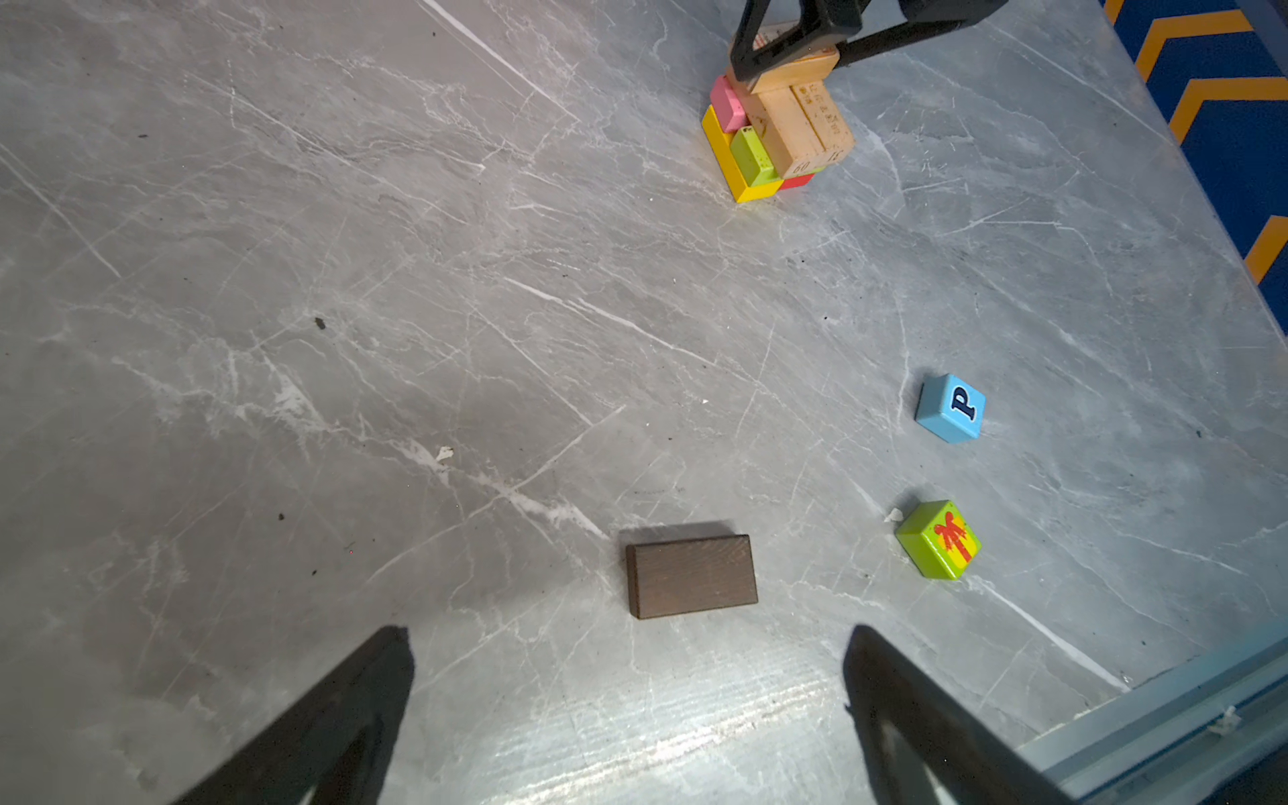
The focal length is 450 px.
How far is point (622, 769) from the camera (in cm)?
19.6
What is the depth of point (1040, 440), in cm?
30.4
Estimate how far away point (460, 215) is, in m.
0.247
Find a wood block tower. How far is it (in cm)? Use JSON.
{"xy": [780, 131], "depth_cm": 25.8}
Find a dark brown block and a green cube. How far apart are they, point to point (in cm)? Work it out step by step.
Dark brown block: pixel (691, 575), depth ≈ 21.0 cm
Green cube: pixel (938, 540), depth ≈ 24.1 cm
Gap in the image plane ≈ 13.6 cm
Depth gap = 24.1 − 21.0 = 3.1 cm
Total distance = √(gap in the image plane² + depth gap²) = √(13.6² + 3.1²) = 13.9 cm
